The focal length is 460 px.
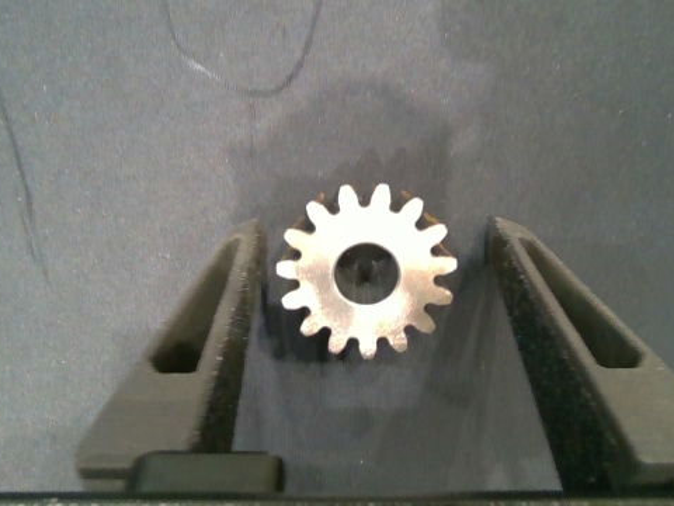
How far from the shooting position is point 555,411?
0.281ft

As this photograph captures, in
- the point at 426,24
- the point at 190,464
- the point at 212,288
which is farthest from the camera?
the point at 426,24

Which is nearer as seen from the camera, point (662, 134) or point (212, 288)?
point (212, 288)

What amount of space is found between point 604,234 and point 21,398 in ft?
0.60

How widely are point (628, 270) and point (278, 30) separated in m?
0.12

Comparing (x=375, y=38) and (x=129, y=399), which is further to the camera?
(x=375, y=38)

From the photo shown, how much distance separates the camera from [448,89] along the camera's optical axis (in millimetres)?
121

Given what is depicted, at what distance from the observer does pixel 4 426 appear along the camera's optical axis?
0.15 m

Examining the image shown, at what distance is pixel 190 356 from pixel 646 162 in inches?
4.94

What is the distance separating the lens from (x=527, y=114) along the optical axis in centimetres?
12.2

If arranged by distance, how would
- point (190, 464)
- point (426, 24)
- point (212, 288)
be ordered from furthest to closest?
1. point (426, 24)
2. point (212, 288)
3. point (190, 464)

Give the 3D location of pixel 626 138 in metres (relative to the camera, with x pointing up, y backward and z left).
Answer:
(0.031, -0.122, -0.078)

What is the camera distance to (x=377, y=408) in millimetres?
141

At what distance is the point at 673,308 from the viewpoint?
0.429 feet

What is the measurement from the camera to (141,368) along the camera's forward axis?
0.08 metres

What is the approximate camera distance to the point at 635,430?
6.6cm

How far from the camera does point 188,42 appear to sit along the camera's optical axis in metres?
0.12

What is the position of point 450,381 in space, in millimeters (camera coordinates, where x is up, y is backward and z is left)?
(-39, -138, -34)

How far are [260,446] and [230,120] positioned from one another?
0.328ft

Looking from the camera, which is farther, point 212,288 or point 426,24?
point 426,24

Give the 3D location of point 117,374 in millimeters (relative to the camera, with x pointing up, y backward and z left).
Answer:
(-38, -141, 69)

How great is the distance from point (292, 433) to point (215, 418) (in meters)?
0.07
